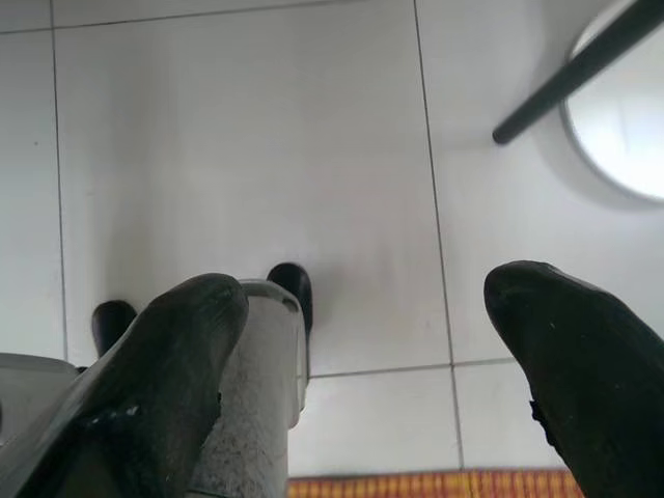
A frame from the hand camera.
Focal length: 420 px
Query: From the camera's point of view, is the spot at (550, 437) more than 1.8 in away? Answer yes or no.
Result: yes
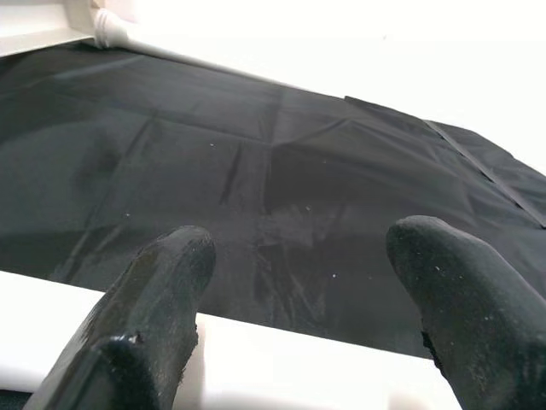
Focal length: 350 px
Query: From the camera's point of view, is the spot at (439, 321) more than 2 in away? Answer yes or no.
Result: yes
